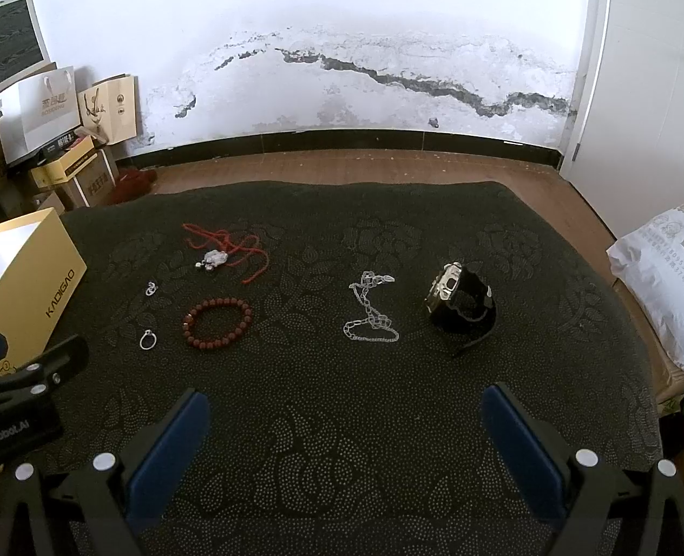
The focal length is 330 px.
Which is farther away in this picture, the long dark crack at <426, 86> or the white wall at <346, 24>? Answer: the long dark crack
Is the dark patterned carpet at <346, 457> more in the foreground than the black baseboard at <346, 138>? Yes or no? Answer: yes
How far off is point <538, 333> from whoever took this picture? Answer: approximately 288 mm
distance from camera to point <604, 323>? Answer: approximately 291 mm
